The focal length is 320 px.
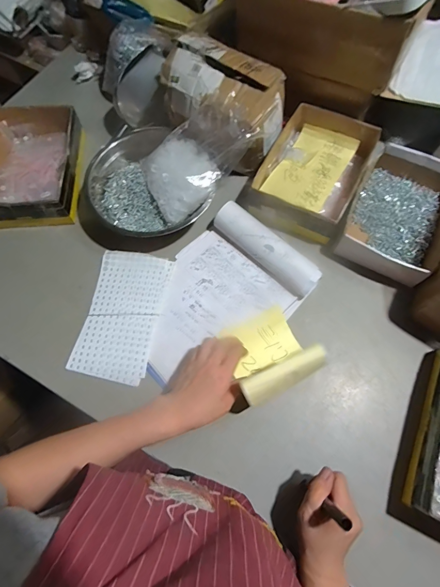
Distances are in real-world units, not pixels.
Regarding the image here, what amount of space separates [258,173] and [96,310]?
1.294 feet

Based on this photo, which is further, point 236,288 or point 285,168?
point 285,168

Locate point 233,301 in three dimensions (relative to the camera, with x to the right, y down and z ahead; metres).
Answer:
(0.024, 0.014, 0.580)

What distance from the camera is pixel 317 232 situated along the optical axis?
60.0 centimetres

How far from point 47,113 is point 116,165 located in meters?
0.209

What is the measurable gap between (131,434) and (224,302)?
26.5 centimetres

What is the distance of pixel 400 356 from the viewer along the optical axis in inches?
21.45

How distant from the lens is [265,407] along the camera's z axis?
53.6 centimetres

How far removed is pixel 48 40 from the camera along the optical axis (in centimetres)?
88.5

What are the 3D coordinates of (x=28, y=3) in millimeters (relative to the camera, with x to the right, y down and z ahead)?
(-487, -735, 823)

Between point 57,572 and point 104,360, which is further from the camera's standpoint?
point 104,360

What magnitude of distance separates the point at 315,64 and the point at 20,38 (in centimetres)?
82.7

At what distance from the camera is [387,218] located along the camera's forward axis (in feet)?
2.040

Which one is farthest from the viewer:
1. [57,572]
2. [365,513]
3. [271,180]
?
[271,180]

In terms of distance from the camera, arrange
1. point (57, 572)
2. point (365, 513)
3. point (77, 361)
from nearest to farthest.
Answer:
1. point (57, 572)
2. point (365, 513)
3. point (77, 361)

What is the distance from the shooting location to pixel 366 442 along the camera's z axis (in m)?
0.491

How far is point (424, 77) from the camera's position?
62.7 centimetres

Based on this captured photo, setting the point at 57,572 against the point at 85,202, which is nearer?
the point at 57,572

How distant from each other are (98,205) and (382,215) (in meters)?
0.555

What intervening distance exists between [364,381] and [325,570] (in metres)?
0.261

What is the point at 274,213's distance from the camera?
24.32 inches

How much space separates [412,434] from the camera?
496 mm

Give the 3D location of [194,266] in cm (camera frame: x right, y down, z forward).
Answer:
(-4.7, -5.0, 60.5)
